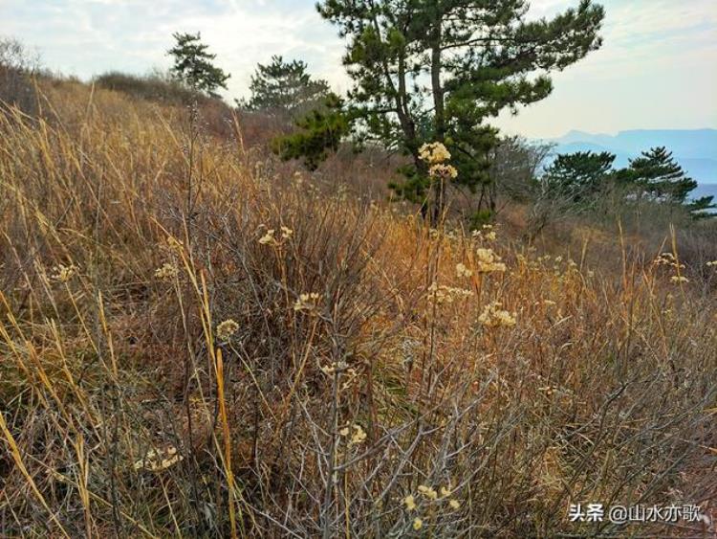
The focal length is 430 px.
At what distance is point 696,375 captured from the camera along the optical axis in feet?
5.08

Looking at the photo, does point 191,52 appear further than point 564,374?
Yes

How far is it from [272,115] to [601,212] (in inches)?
506

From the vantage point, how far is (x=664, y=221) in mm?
17234

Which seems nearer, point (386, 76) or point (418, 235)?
point (418, 235)

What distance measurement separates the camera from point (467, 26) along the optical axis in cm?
796

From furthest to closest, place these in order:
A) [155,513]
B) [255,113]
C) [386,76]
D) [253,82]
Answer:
1. [253,82]
2. [255,113]
3. [386,76]
4. [155,513]

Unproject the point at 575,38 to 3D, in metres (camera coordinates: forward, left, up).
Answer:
(8.00, -4.04, 4.28)

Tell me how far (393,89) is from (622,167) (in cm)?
2472

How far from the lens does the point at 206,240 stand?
5.66 feet

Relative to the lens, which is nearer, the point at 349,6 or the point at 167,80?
the point at 349,6

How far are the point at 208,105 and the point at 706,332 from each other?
17.4 metres

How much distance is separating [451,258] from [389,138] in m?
5.74

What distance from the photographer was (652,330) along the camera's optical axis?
208 centimetres

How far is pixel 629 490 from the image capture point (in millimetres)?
1076

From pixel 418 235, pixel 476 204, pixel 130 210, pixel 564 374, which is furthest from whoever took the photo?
pixel 476 204

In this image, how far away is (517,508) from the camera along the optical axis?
3.74 feet

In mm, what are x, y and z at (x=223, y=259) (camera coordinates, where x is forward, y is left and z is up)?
(1809, 568, 40)

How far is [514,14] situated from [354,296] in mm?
8268

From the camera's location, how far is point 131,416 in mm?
1134

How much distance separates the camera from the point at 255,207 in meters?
2.09

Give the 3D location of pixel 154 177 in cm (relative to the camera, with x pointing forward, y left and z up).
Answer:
(242, 115, 52)

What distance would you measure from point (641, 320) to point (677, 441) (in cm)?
91
